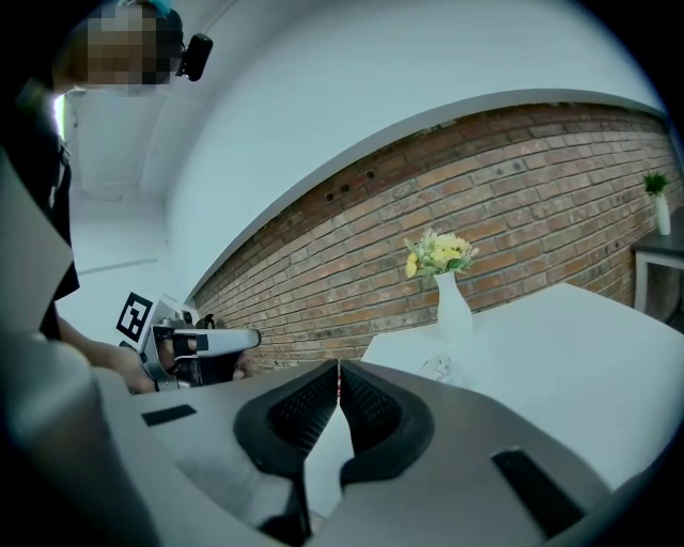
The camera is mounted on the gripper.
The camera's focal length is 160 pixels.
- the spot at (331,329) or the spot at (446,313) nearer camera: The spot at (446,313)
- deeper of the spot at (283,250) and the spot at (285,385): The spot at (283,250)
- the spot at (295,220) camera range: 74.7 centimeters
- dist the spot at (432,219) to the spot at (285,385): 60.8 centimeters
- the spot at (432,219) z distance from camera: 50.4 centimeters
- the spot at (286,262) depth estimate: 81.4 centimeters
